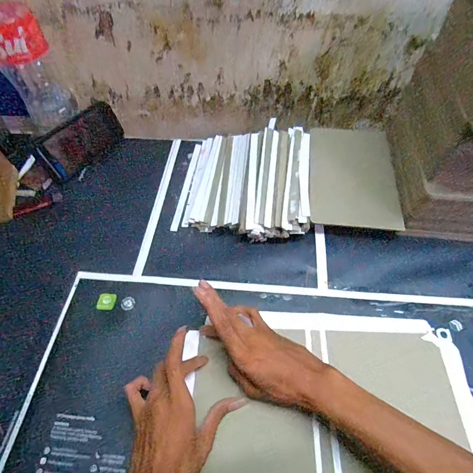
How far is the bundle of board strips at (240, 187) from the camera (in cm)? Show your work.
Opposite edges: (173, 215), (310, 215)
Physical span ≈ 24.5 cm
Span in the image = 310 − 173 = 137 px
Focal length ≈ 310 px
Depth = focal length × physical span / span in the image = 310 × 24.5 / 137 = 55.4 cm
